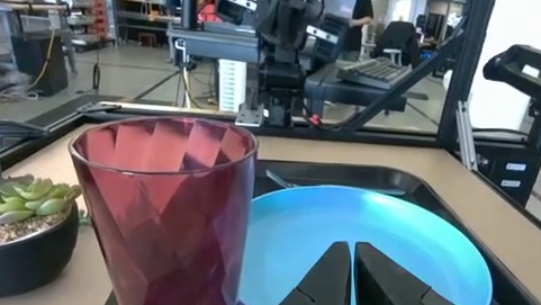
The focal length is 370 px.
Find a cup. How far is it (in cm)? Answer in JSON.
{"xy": [164, 186], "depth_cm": 15.8}
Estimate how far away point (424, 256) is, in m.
0.39
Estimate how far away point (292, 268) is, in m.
0.36
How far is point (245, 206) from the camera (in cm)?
20.1
